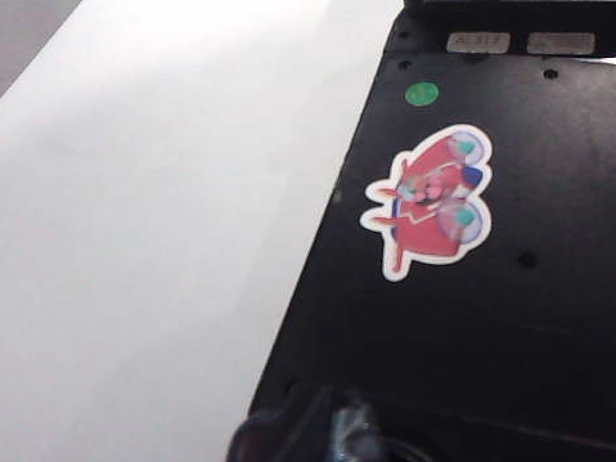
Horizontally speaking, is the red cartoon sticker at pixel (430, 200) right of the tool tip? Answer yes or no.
yes

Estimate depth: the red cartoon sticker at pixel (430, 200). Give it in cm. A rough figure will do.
approximately 15 cm

